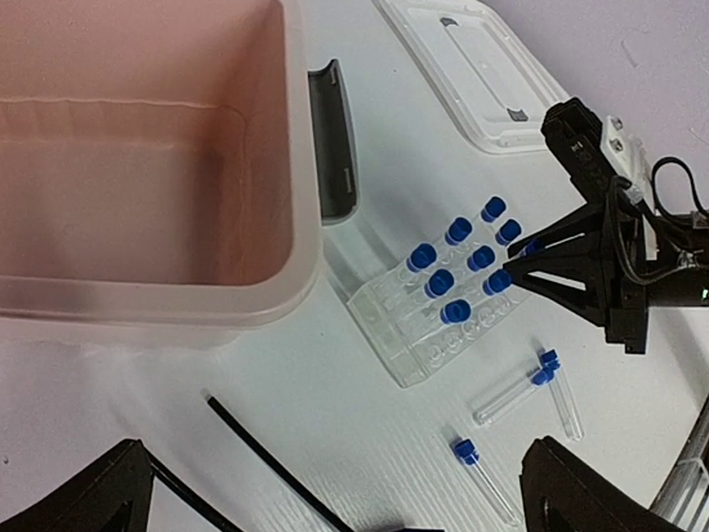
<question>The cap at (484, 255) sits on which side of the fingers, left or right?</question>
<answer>right</answer>
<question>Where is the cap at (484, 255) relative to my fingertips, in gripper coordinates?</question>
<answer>90 mm to the right, 31 mm down, 174 mm forward</answer>
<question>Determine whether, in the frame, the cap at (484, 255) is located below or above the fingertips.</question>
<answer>above</answer>
